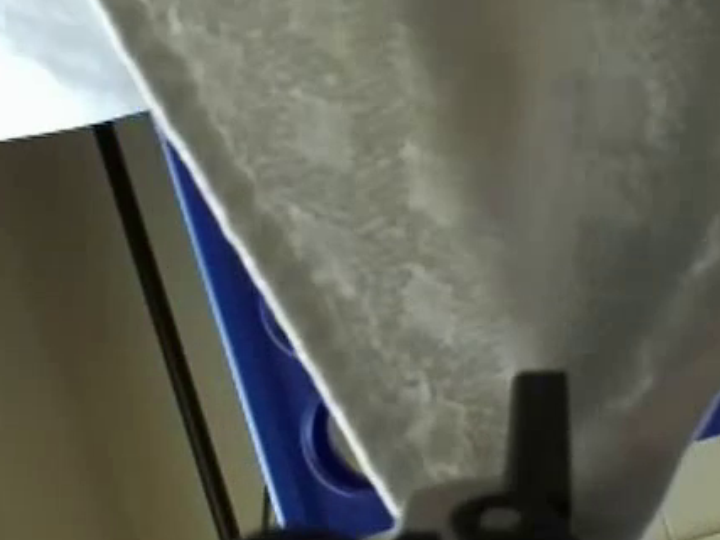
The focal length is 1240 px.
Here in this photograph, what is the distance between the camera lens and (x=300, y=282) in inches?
6.52

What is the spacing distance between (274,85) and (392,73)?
0.63 inches

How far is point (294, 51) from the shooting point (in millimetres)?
164

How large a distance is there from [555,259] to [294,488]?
125 millimetres

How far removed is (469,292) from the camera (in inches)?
6.23

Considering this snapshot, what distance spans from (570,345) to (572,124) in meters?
0.028

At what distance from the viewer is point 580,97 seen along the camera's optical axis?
0.156 metres

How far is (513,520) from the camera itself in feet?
0.399

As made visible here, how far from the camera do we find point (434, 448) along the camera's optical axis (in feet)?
0.526

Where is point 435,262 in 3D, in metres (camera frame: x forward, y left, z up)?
(0.160, -0.010, 0.001)

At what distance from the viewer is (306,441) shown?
0.873 ft

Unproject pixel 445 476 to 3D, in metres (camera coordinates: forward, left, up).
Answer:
(0.159, -0.011, -0.027)

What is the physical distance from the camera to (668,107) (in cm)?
15.4

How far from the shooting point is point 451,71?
0.522 ft

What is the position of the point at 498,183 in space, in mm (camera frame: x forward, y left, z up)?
(157, -18, 11)
